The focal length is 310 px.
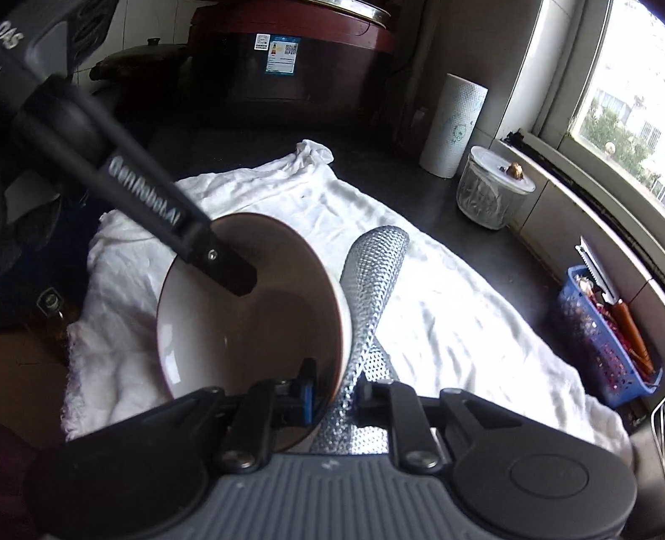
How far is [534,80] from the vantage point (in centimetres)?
37.3

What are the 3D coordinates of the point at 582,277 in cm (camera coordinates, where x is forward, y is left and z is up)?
(27.3, -28.4, -0.2)

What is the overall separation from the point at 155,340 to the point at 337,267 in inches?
6.36

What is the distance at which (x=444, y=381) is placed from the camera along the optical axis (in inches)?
8.11

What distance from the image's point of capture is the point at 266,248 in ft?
0.46

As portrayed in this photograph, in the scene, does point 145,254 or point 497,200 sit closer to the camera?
point 145,254

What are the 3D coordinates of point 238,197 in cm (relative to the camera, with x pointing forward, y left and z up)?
(31.3, 9.8, 7.7)

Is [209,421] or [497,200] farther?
[497,200]

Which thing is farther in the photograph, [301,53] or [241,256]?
[301,53]

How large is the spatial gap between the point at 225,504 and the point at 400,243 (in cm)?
15.8

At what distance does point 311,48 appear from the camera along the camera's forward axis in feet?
1.33

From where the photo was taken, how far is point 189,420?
0.213 ft

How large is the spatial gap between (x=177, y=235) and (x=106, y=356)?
12.4cm

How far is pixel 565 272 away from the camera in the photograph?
13.57 inches

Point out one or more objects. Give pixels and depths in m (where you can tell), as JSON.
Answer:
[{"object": "lidded glass jar", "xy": [491, 190]}, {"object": "white towel", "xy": [457, 324], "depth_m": 0.251}, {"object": "grey perforated cloth", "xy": [373, 269], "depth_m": 0.156}, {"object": "bowl", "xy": [247, 332], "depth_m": 0.151}, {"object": "paper towel roll", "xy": [453, 127], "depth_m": 0.448}, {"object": "dark red cooker", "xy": [298, 51], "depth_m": 0.402}]

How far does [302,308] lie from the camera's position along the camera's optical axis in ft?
0.45

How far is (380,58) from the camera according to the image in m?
0.47

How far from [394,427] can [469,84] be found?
50.5 centimetres
